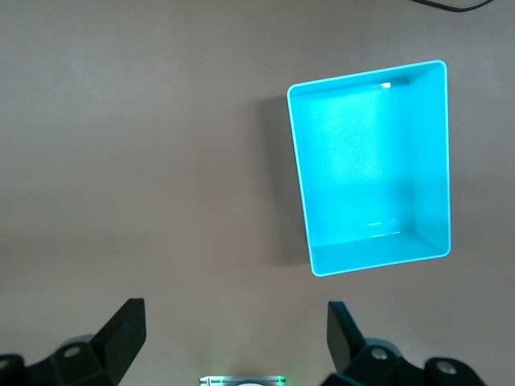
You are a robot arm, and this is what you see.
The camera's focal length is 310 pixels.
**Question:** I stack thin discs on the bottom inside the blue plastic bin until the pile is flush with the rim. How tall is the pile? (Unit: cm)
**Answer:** 10.8

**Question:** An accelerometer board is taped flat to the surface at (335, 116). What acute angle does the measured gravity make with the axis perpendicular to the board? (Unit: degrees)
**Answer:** 0

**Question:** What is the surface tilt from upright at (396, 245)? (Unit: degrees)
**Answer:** 1

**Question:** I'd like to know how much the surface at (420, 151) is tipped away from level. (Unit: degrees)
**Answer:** 90

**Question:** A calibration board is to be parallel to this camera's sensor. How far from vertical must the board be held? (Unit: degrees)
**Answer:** 77

